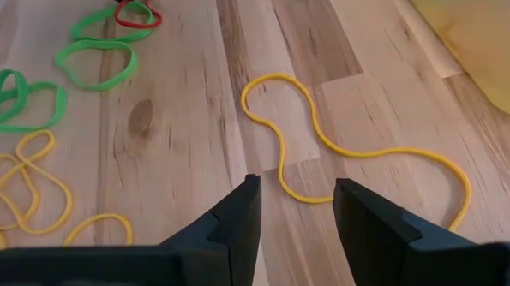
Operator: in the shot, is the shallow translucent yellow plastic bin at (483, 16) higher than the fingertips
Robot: Yes.
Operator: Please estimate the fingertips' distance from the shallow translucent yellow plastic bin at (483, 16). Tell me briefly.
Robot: Approximately 7.0 inches.
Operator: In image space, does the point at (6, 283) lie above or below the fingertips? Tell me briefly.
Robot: In the image, the point at (6, 283) is below the fingertips.
